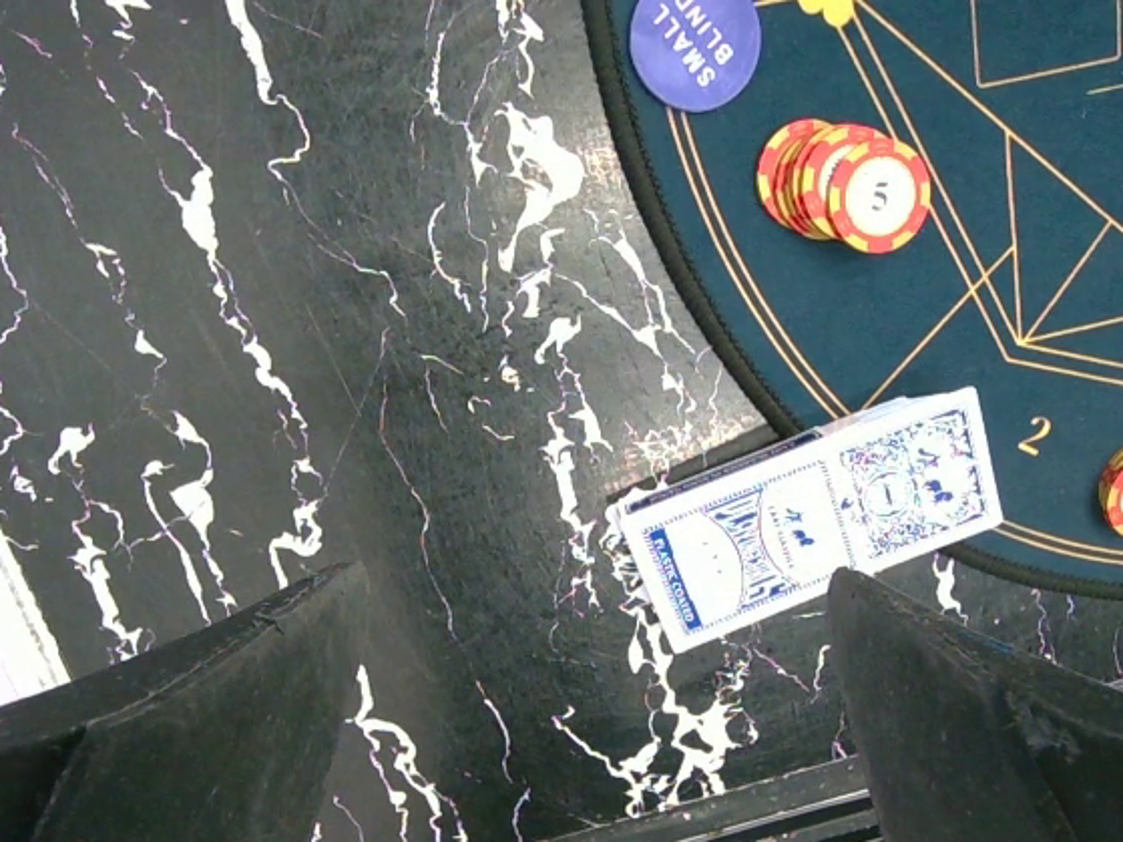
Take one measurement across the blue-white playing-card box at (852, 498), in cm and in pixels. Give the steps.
Actual span ≈ 14.9 cm
Opposite edges: (643, 581), (985, 446)
Apparent span = √((985 − 643)² + (581 − 446)²) = 368 px
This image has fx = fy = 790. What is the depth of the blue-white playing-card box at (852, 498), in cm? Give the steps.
Depth = focal length × actual span ÷ apparent span = 790 × 14.9 ÷ 368 = 32.0 cm
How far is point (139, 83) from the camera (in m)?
0.269
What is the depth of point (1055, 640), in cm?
37.8
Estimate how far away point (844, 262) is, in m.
0.312
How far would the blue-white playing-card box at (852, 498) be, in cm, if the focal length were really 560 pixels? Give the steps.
Depth = focal length × actual span ÷ apparent span = 560 × 14.9 ÷ 368 = 22.7 cm
